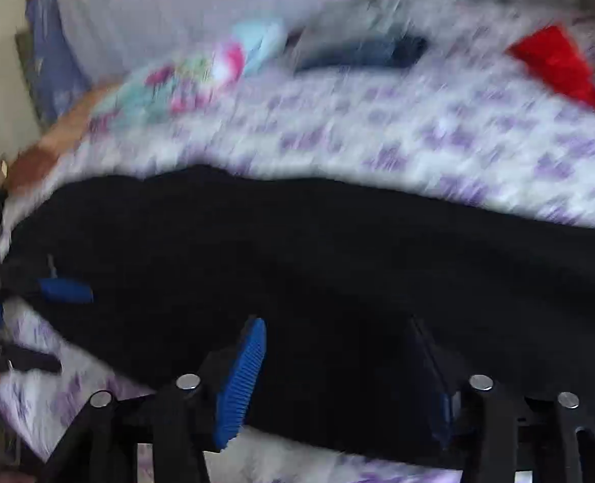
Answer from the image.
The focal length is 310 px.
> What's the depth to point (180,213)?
10.7 inches
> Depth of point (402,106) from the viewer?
14.1 inches
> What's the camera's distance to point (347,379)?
5.1 inches
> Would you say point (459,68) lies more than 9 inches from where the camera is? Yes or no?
yes
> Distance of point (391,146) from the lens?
11.2 inches
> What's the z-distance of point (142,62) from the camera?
35.2 inches
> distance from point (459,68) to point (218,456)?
24.3 inches
